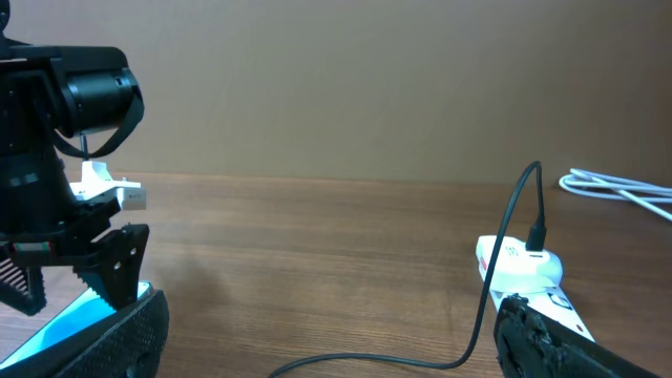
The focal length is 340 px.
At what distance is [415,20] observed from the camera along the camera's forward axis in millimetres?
528

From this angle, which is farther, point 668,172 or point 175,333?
point 668,172

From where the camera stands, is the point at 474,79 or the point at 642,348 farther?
the point at 474,79

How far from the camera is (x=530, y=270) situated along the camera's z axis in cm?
31.9

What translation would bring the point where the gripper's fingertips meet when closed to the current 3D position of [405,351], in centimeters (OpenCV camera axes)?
(6.6, 11.1, 20.8)

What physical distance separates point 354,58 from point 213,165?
339mm

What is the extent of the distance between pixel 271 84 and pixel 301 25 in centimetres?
11.0

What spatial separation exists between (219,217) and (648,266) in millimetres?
568

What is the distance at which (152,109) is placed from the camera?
2.098 ft

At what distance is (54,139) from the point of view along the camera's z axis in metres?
0.266

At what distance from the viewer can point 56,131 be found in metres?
0.269

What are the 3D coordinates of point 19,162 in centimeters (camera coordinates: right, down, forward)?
(-22.3, -1.8, 24.0)

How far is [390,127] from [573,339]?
556 mm

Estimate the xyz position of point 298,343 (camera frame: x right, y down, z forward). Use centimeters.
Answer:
(-3.1, 14.3, 31.1)

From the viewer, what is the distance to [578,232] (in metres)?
0.475

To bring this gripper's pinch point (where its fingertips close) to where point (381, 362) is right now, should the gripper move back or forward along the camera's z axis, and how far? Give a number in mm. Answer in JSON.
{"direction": "forward", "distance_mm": 197}

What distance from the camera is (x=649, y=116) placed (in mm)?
549

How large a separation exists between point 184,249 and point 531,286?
1.337ft

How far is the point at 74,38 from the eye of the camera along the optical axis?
598 mm

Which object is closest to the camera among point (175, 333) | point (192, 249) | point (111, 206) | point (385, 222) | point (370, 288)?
point (111, 206)

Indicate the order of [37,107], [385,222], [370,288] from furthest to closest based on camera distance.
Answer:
[385,222]
[370,288]
[37,107]

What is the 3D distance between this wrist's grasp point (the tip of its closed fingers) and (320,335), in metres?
0.248

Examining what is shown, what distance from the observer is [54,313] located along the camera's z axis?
1.149 feet

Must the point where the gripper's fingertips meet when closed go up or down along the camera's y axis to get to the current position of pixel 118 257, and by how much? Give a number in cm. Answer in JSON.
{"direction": "down", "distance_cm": 2.1}

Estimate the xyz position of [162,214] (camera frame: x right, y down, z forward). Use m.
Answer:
(-0.270, 0.042, 0.538)

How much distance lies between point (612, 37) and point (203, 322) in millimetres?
681
